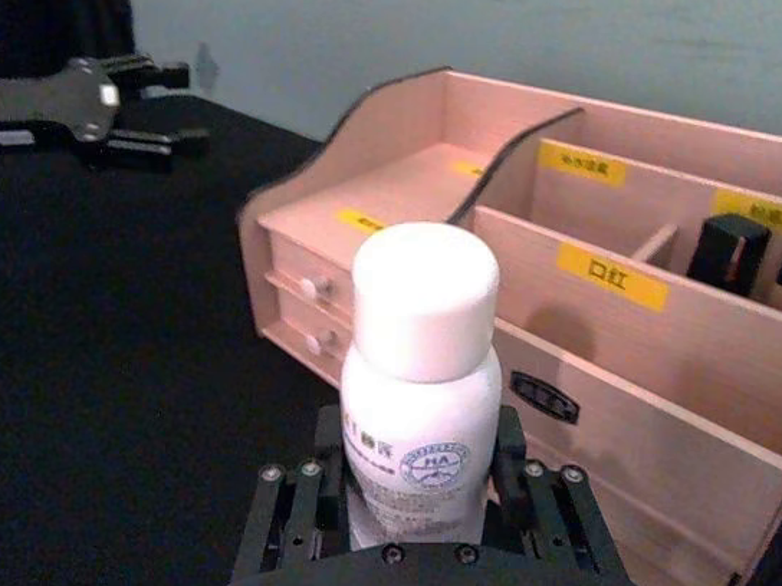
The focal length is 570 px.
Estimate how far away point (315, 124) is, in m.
0.679
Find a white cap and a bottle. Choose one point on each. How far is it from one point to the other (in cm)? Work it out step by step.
White cap: pixel (426, 276), depth ≈ 11.6 cm
Bottle: pixel (421, 369), depth ≈ 11.9 cm
Gap in the image plane ≈ 2.0 cm
Depth gap = 11.9 - 11.6 = 0.3 cm
Distance = sqrt(gap in the image plane^2 + depth gap^2) = sqrt(2.0^2 + 0.3^2) = 2.0 cm
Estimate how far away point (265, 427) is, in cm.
29.7
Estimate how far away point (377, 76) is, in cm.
57.7
